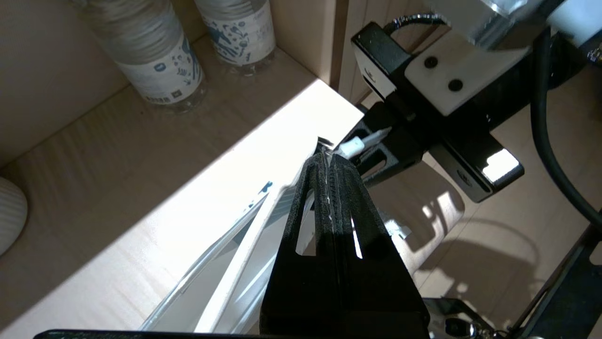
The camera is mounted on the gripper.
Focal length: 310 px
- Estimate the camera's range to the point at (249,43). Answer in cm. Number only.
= 30.6
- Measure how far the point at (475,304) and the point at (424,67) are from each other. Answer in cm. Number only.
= 102.9
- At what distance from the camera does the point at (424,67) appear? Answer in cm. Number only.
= 13.8
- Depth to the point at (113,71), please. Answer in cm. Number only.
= 32.8
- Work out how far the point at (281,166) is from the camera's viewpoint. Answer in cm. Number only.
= 30.6
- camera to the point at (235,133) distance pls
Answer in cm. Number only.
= 32.1
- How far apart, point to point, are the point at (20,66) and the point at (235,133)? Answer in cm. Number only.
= 19.2
